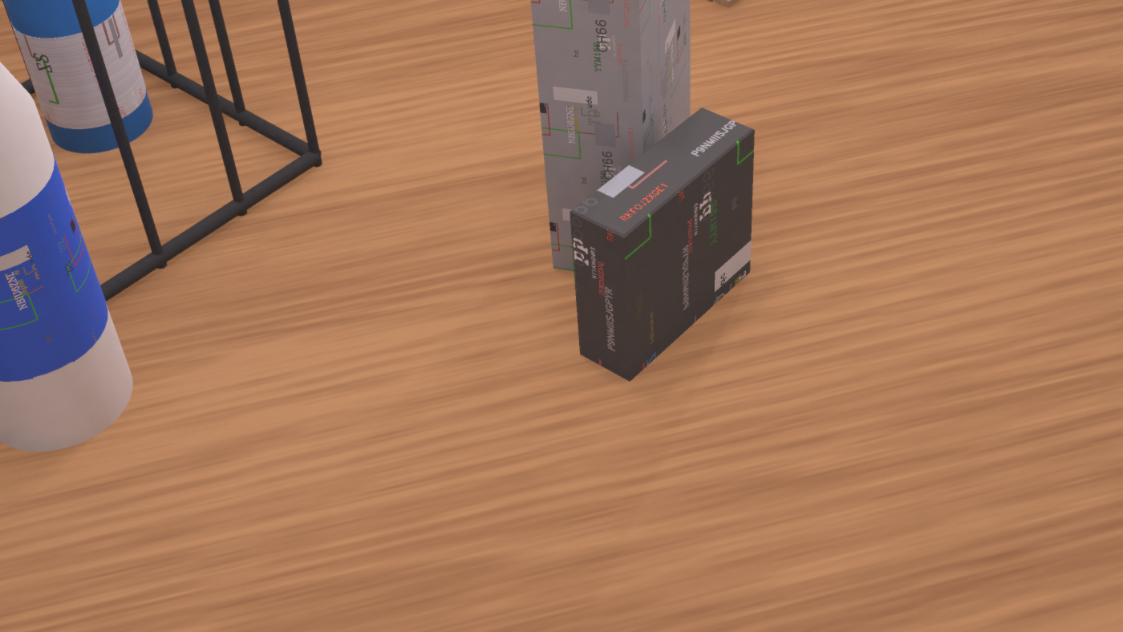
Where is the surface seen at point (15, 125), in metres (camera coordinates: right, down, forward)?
(-0.190, -0.066, 0.530)

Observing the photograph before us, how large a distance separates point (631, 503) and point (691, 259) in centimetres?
10.6

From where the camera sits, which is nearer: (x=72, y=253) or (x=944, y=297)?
(x=72, y=253)

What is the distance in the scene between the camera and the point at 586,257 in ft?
1.938

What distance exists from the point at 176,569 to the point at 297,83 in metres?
0.248

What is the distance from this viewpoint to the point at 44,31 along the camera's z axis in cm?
71.2

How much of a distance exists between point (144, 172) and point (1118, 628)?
48.6cm

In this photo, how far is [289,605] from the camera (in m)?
0.548

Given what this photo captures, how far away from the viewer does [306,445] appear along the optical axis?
23.83 inches

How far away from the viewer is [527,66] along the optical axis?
2.603 feet

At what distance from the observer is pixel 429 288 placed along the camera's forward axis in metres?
0.670

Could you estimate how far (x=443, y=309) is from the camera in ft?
2.162

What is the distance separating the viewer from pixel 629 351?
0.608 metres

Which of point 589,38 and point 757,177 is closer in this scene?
point 589,38

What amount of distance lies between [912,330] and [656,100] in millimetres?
142

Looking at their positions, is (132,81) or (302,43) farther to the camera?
(302,43)

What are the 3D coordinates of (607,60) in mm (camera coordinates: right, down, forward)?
(18, -99, 590)
